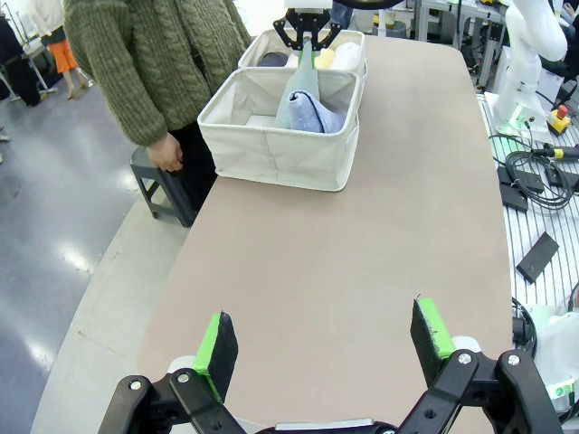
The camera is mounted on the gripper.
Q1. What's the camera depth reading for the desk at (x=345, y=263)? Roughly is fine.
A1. 54cm

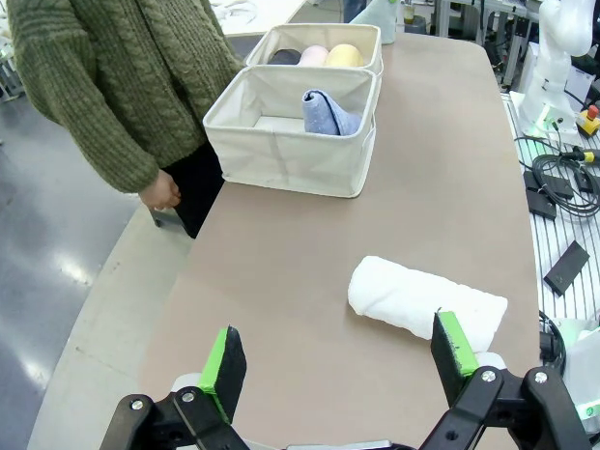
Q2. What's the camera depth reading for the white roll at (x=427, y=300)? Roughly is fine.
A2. 42cm

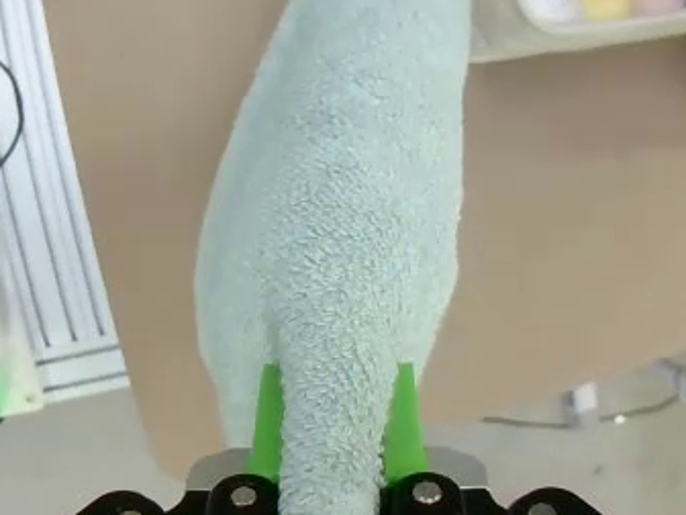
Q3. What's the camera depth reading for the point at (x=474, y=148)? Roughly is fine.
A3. 63cm

